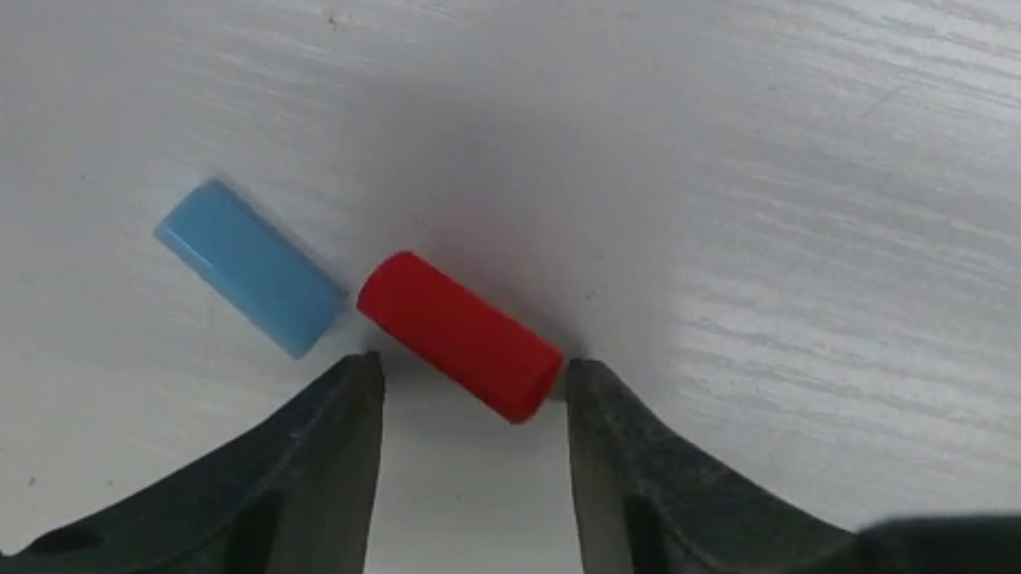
Operator: For the log: distance between the red pen cap seen at (452, 330) and the blue cap seen at (241, 254)?
Robot: 36 millimetres
Operator: If I'm looking through this camera, how far away is the red pen cap seen at (452, 330)?
Robot: 141 millimetres
Operator: The red pen cap seen at (452, 330) — how wide is it in reality?
Robot: 13 millimetres
Operator: The red pen cap seen at (452, 330) length?
Robot: 34 millimetres
Operator: Planning a pinch grasp on the blue cap seen at (241, 254): how wide is it?
Robot: 13 millimetres
Operator: Need to know how long the blue cap seen at (241, 254) is before moving on.
Robot: 30 millimetres
